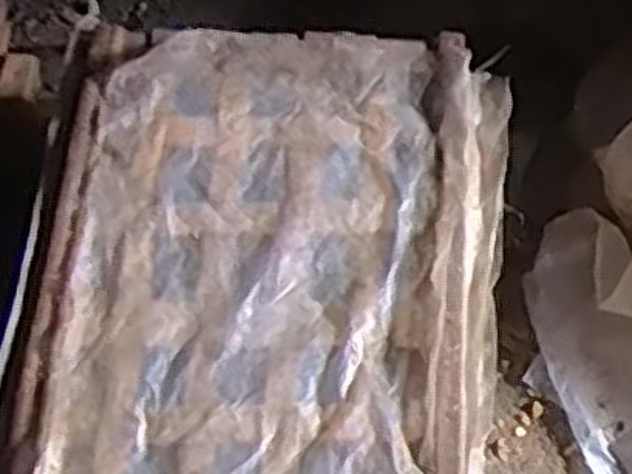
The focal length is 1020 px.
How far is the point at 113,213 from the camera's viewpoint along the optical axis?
2.888 ft

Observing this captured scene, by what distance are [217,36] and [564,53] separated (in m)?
0.365

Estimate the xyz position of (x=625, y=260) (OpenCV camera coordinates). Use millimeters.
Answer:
(295, 21, 945)

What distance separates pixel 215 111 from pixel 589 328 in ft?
1.300

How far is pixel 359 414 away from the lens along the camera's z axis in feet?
2.526

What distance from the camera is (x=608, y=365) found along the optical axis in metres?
0.936

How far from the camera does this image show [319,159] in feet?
2.926

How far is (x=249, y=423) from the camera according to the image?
30.69 inches

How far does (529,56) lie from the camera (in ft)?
3.556

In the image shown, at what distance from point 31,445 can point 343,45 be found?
0.439m

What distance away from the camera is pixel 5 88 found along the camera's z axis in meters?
1.150

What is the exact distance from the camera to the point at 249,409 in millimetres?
785

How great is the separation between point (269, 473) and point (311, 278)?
163mm

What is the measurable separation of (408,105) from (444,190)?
0.093 metres

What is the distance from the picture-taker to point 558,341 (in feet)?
3.128

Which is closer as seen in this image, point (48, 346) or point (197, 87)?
point (48, 346)

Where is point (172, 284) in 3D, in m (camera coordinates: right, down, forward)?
(-0.113, 0.040, 0.845)

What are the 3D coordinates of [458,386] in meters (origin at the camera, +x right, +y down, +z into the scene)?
(0.110, 0.116, 0.778)

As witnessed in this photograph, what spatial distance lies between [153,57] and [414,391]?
378mm
